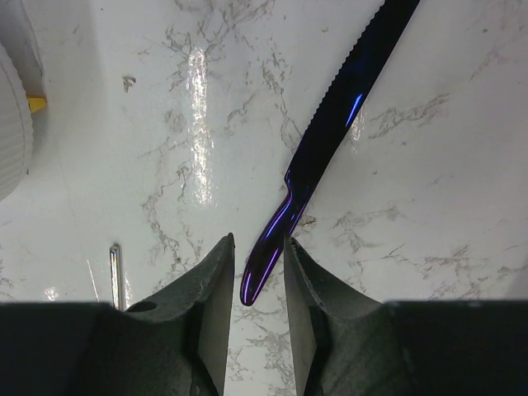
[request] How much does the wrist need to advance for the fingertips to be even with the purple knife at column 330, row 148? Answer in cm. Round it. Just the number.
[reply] 5
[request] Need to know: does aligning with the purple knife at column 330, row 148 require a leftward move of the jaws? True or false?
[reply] false
